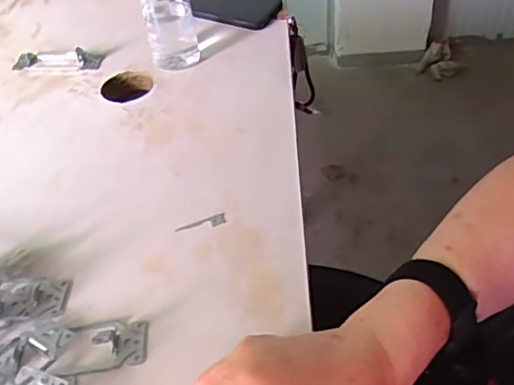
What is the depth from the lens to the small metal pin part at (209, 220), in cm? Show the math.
Opposite edges: (176, 232), (225, 215)
Physical span across the line of sight: about 4.6 cm
Span in pixels = sqrt((225 - 176)^2 + (232 - 215)^2) = 52 px
Focal length: about 540 px
Depth = focal length * physical span / span in pixels = 540 * 4.6 / 52 = 47.8 cm
